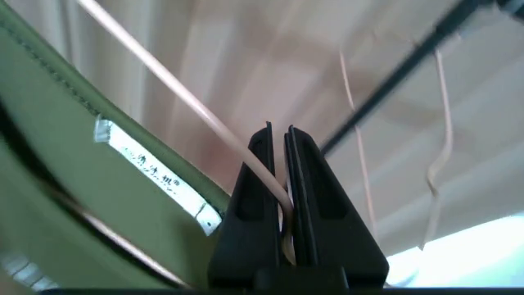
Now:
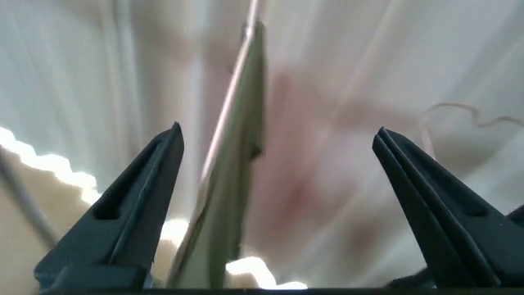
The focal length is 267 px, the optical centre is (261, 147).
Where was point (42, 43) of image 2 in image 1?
out of view
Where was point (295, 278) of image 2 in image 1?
hidden
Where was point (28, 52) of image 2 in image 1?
out of view
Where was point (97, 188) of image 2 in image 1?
hidden
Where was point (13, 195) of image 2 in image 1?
out of view
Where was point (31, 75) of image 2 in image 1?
out of view
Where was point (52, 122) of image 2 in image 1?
out of view
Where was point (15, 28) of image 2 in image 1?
out of view
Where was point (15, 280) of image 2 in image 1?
out of view
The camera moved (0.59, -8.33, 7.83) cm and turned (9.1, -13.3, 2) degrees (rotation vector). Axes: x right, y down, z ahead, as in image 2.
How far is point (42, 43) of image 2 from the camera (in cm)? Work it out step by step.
Same point in image 1: out of view, so can't triangulate
Estimated depth ≈ 57.0 cm
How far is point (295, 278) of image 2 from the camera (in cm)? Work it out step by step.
Same point in image 1: hidden, so can't triangulate
Estimated depth ≈ 103.0 cm
